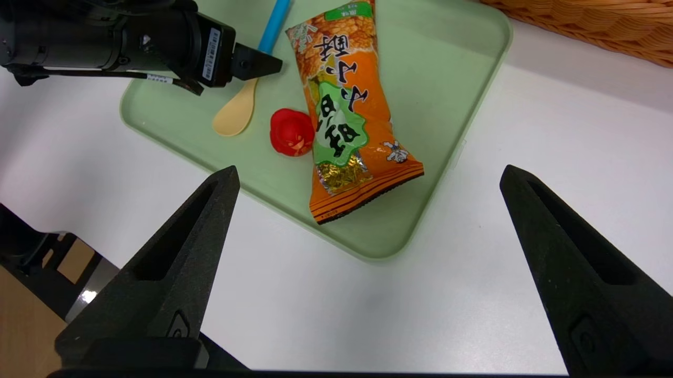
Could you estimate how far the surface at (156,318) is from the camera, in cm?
6.6 cm.
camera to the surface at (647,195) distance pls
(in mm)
271 mm.
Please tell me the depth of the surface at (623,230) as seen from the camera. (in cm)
27.0 cm.
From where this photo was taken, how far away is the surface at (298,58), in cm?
32.9 cm.
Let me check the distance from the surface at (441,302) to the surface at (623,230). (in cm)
15.5 cm.
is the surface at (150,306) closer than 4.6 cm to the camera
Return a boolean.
False
